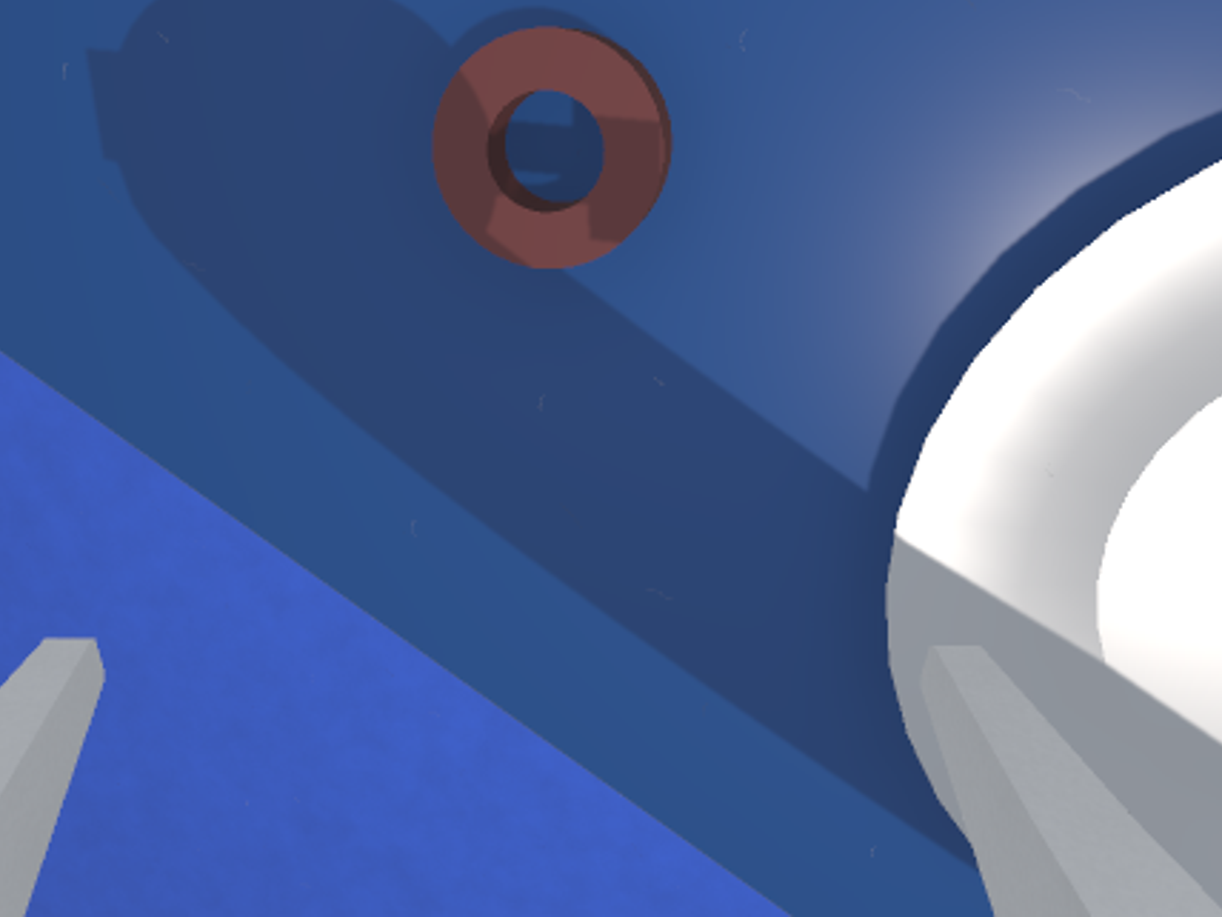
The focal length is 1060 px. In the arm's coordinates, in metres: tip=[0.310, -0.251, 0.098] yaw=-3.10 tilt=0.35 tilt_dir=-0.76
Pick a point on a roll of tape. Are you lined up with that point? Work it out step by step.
Roll of tape: at (486, 164)
Where the gripper would land: (676, 305)
Offset right in the picture ~ -0.050 m
Offset up in the picture ~ 0.040 m
Picture right, in the arm's axes = (cos(yaw), sin(yaw)) = (cos(-3.10), sin(-3.10)) = (-0.999, -0.042)
Picture up, in the arm's axes = (-sin(yaw), cos(yaw)) = (0.042, -0.999)
Move = offset right * picture right + offset up * picture up = -0.050 * (-0.999, -0.042) + 0.040 * (0.042, -0.999) = (0.052, -0.038) m
Goal = tip + move = (0.310, -0.251) + (0.052, -0.038) = (0.362, -0.289) m
Distance to move = sqrt(0.052**2 + (-0.038)**2) = 0.064 m
Lined up (within 0.02 m)? 0.064 >= 0.02, so no
